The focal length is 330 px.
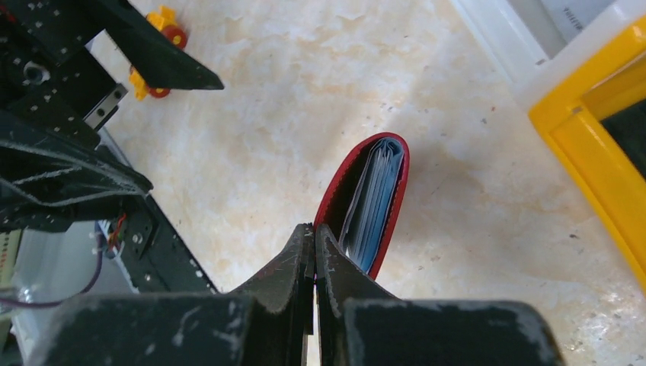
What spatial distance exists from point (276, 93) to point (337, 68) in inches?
2.76

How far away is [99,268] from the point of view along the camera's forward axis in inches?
19.80

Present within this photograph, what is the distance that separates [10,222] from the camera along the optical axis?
1.183 feet

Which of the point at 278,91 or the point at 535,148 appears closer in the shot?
the point at 535,148

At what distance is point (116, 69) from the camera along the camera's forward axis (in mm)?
505

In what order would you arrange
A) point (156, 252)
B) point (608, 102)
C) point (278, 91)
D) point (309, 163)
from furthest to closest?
1. point (156, 252)
2. point (278, 91)
3. point (309, 163)
4. point (608, 102)

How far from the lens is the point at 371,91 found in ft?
0.868

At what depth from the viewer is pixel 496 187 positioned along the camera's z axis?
8.43 inches

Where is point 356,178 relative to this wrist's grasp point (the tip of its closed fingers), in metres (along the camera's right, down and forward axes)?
(0.021, -0.024, 0.017)

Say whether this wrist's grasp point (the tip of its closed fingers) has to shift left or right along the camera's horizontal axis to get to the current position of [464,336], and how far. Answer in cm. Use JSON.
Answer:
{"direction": "right", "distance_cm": 1.7}

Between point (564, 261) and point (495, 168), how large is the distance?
0.068 m

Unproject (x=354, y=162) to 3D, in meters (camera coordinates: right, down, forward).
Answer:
(0.016, -0.012, 0.166)

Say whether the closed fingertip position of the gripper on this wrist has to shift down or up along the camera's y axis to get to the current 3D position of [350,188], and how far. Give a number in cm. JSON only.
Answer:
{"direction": "up", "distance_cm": 1.9}

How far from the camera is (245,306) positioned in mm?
33

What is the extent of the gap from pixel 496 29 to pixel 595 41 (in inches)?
2.29

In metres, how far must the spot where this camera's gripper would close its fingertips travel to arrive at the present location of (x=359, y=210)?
0.027

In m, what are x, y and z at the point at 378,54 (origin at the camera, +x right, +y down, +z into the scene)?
(0.044, -0.104, 0.261)

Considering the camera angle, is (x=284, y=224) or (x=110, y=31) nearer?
(x=110, y=31)

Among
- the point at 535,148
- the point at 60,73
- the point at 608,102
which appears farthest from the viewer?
the point at 60,73

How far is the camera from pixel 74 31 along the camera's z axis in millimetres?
216

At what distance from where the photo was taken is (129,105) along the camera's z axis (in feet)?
1.578

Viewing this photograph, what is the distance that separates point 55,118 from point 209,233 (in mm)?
197

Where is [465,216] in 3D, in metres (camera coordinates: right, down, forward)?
(0.097, 0.022, 0.225)

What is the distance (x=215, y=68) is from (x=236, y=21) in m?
0.056

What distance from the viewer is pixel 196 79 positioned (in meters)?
0.240

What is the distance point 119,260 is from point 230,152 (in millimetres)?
275

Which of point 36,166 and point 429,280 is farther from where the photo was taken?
point 429,280
